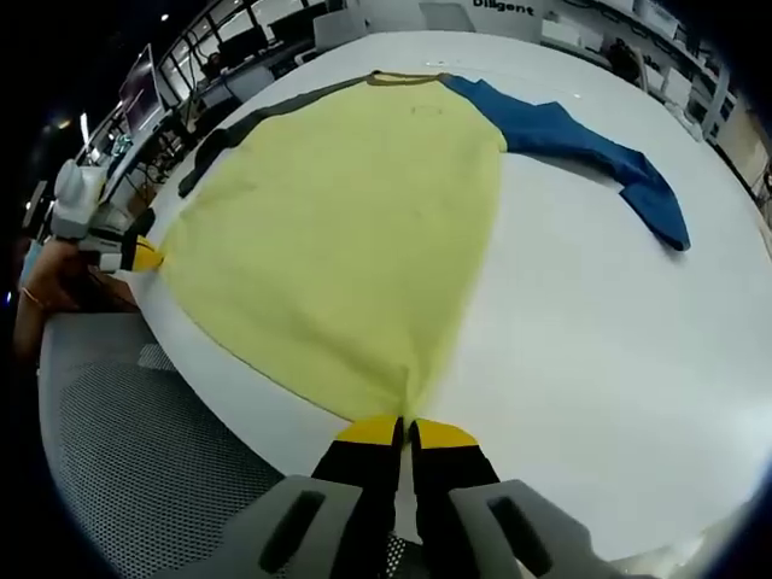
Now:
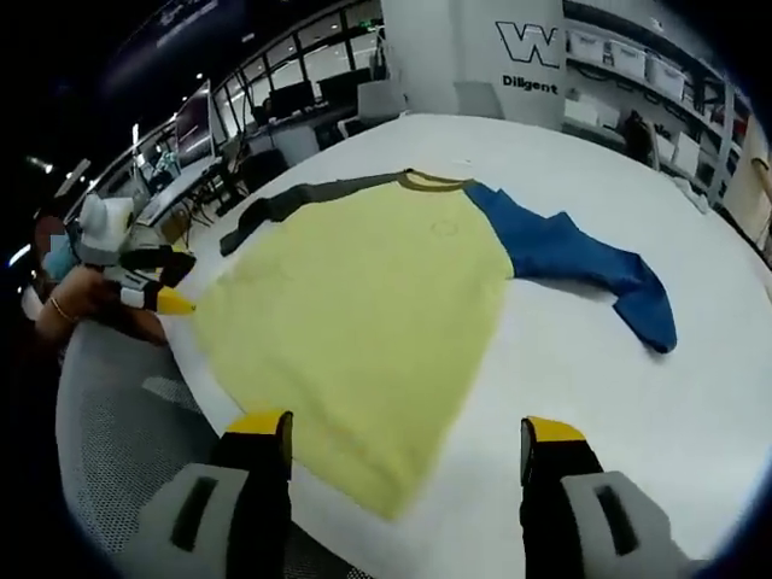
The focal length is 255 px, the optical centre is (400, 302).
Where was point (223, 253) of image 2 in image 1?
[182, 194]
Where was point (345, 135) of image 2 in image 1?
[303, 63]
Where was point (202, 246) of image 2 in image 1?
[161, 199]
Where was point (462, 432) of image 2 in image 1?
[480, 319]
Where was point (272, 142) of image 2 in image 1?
[226, 91]
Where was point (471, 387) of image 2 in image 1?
[481, 264]
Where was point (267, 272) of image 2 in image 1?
[230, 191]
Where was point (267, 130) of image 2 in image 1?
[220, 81]
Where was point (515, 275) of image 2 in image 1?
[509, 149]
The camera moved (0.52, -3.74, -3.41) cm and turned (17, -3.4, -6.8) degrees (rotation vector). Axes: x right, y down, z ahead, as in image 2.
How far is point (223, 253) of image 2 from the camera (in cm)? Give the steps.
Same point in image 1: (182, 194)
Lens distortion: too large to triangulate
Depth by eye ≈ 36.3 cm
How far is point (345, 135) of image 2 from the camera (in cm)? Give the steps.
Same point in image 1: (303, 63)
Lens distortion: too large to triangulate
Depth by eye ≈ 181.7 cm
